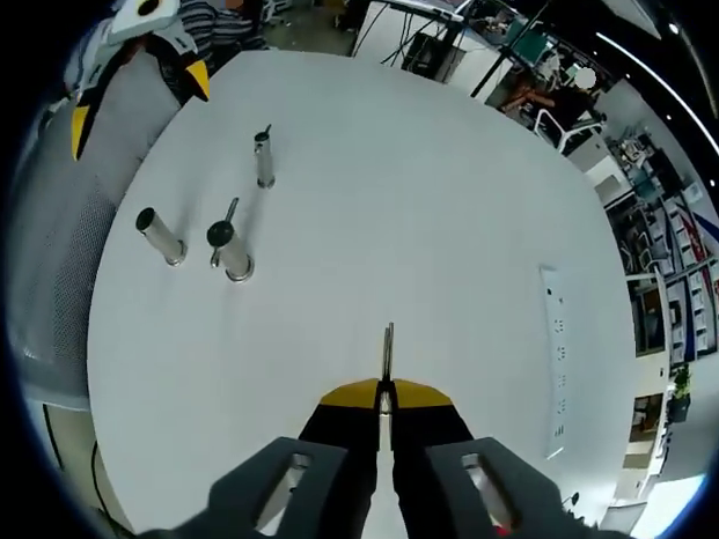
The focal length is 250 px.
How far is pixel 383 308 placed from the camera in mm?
213

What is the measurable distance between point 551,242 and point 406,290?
0.303 meters

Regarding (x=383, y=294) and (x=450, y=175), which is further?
(x=450, y=175)

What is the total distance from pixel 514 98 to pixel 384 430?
2367mm

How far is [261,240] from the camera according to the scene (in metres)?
0.207

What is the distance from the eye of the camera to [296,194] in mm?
231

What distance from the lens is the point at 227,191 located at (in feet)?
0.705

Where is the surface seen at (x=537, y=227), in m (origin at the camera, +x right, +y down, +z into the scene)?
(0.290, -0.071, 0.320)

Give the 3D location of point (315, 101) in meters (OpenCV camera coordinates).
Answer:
(-0.068, -0.245, 0.292)

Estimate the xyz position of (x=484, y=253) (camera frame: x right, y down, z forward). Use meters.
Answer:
(0.148, -0.019, 0.265)

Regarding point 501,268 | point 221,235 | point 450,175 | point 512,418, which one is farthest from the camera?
point 450,175

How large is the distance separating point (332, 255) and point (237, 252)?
0.087 meters

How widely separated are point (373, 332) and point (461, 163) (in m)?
0.275

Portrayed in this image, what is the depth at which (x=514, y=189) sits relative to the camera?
13.19 inches

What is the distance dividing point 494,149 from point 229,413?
533mm

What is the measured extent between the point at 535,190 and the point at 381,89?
0.339m

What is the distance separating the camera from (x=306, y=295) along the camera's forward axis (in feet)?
0.659

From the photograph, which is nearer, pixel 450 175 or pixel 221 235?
pixel 221 235

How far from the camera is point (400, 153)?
0.942ft

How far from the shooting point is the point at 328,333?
0.638 ft

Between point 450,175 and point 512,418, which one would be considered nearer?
point 512,418

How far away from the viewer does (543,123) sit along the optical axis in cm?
134.1

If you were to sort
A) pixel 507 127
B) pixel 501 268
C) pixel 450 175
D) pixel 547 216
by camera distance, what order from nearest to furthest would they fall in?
pixel 501 268, pixel 450 175, pixel 547 216, pixel 507 127
